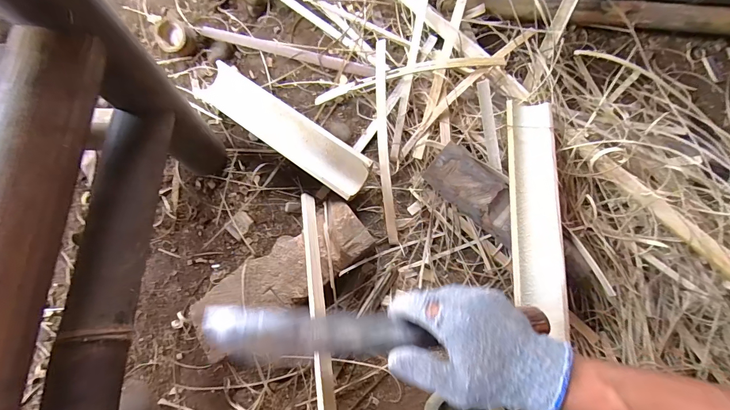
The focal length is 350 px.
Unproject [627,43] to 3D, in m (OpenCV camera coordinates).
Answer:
(0.498, -0.306, 0.666)

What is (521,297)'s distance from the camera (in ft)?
1.56

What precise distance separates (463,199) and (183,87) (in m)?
0.55

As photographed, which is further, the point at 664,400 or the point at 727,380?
the point at 727,380

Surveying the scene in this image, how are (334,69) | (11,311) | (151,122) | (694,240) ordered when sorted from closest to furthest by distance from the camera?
(11,311)
(151,122)
(694,240)
(334,69)

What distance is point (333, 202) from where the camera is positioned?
1.853 feet

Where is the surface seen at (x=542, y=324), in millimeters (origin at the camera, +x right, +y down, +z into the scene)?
(192, 129, 381)

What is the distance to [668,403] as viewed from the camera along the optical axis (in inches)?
10.61

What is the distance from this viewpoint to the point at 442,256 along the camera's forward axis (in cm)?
56.3

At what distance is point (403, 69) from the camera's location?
1.990 feet

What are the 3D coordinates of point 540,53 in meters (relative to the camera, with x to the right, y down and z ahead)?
(0.283, -0.245, 0.565)

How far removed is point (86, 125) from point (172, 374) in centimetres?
40.3

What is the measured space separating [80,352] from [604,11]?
0.90 meters

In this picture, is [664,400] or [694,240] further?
[694,240]

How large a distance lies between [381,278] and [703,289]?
0.48 meters

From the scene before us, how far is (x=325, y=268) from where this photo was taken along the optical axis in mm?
536

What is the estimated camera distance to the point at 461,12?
60.8 centimetres

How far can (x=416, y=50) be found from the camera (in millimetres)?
598

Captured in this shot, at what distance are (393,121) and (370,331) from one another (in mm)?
399

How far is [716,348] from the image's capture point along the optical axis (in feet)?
1.74

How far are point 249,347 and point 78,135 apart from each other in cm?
24.1

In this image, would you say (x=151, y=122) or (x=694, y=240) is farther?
(x=694, y=240)

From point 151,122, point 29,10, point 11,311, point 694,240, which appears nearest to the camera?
point 11,311
